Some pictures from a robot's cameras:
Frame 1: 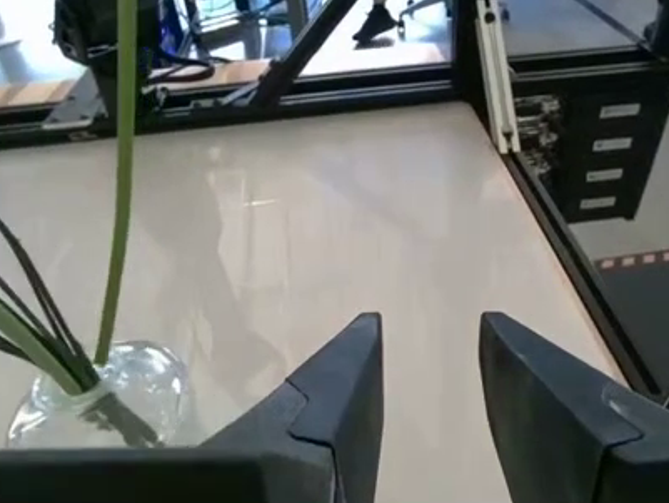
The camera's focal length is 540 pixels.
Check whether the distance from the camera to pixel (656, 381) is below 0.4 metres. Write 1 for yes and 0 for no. 1
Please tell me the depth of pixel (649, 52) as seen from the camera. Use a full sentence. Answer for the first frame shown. The distance between the camera and pixel (649, 52) comes out to 0.581 metres.
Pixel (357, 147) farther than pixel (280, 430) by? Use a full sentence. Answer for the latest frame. The additional distance from the camera to pixel (357, 147), beyond pixel (280, 430), is 0.464 metres.
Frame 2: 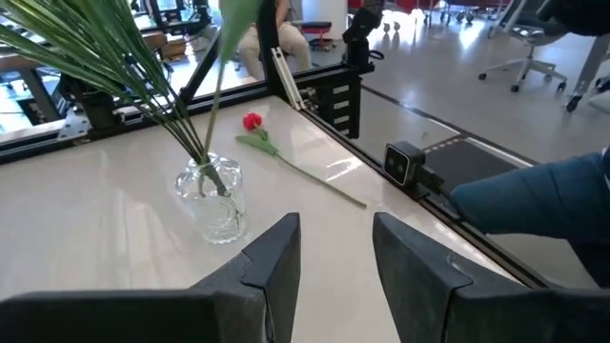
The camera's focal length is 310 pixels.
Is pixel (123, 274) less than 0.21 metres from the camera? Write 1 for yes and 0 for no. 0
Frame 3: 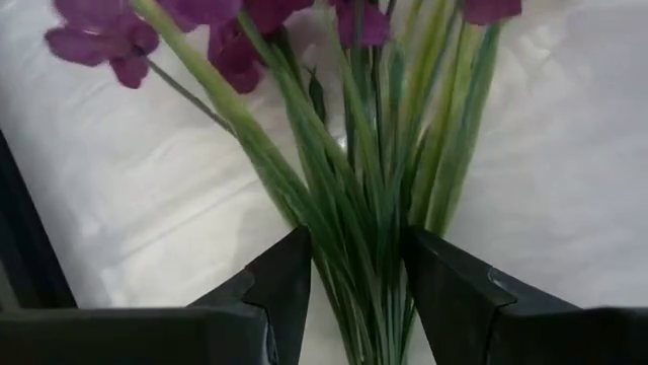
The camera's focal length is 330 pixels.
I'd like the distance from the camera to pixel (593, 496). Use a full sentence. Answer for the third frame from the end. Pixel (593, 496) appears at a camera distance of 0.058 metres.
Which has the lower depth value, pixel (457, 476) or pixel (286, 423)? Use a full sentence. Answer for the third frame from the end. From the camera's viewpoint, the closer of pixel (457, 476) and pixel (286, 423) is pixel (286, 423).
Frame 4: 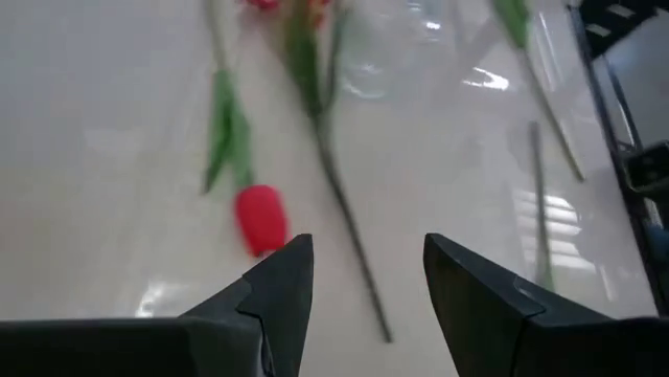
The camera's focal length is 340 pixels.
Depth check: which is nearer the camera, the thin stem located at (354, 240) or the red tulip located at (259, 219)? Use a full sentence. Comparing the thin stem located at (354, 240) with the red tulip located at (259, 219), the nearer to the camera is the red tulip.
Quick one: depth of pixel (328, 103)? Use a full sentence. The distance between the camera and pixel (328, 103) comes out to 0.299 metres.
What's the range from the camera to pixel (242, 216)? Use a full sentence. From the viewpoint of this photo, pixel (242, 216) is 0.220 metres away.
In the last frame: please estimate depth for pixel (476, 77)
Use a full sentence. Looking through the camera, pixel (476, 77) is about 0.385 metres away.
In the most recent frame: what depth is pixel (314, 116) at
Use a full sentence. The estimated depth of pixel (314, 116) from the camera is 0.289 metres.
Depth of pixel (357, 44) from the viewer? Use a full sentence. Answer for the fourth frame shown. As far as I can tell, pixel (357, 44) is 0.345 metres from the camera.
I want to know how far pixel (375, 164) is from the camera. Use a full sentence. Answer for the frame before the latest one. The camera sees pixel (375, 164) at a depth of 0.110 metres.
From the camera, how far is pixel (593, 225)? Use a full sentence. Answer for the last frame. Seen from the camera, pixel (593, 225) lies at a depth of 0.348 metres.
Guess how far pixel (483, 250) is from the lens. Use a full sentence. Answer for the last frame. The scene depth at pixel (483, 250) is 0.291 metres.
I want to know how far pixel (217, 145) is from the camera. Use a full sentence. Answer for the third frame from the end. Pixel (217, 145) has a depth from the camera of 0.555 metres.
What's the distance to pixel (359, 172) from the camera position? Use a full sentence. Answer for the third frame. In camera coordinates, pixel (359, 172) has a depth of 0.113 metres.
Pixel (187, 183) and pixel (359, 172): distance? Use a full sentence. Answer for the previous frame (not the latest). The direct distance between pixel (187, 183) and pixel (359, 172) works out to 0.062 metres.
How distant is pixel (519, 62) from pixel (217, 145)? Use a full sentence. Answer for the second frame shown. Measured in 3D, the distance from pixel (217, 145) to pixel (519, 62) is 3.237 metres.
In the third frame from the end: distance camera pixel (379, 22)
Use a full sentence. The camera sees pixel (379, 22) at a depth of 0.728 metres.
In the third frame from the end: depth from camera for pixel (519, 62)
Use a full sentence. The distance between the lens and pixel (519, 62) is 2.807 metres.
